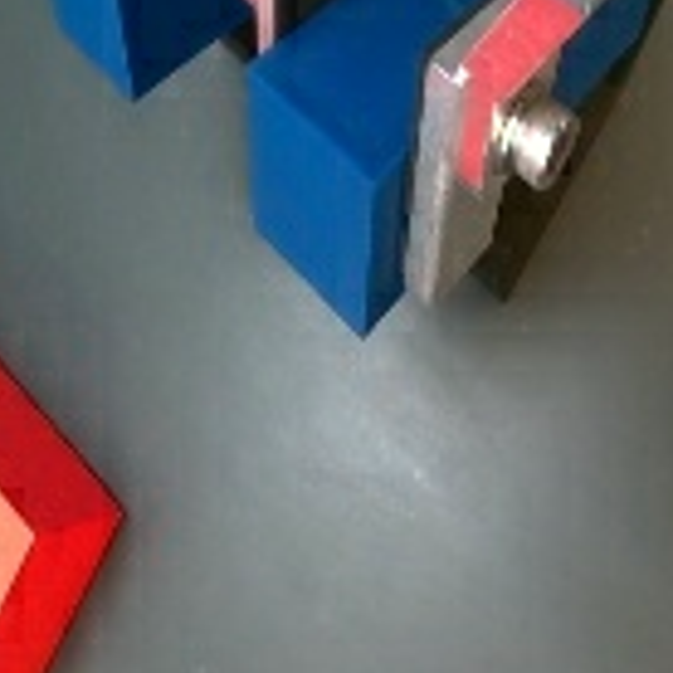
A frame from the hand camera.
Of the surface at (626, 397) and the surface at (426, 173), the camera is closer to the surface at (426, 173).
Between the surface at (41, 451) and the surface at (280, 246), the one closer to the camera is the surface at (280, 246).
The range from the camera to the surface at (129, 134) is 0.274 meters.
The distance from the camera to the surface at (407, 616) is 0.241 meters.
